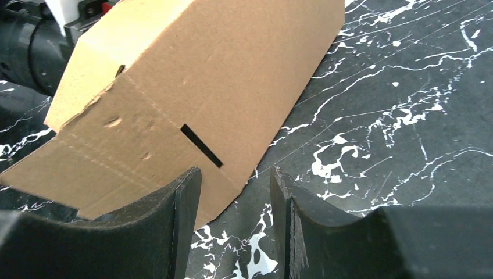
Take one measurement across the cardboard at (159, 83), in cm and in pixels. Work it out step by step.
Physical size ≈ 14.2 cm
Edges: (81, 36), (267, 148)
Size in pixels = √((267 - 81)² + (148 - 36)²) = 217 px
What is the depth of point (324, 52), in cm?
24.1
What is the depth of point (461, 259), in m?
0.030
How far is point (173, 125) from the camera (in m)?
0.125
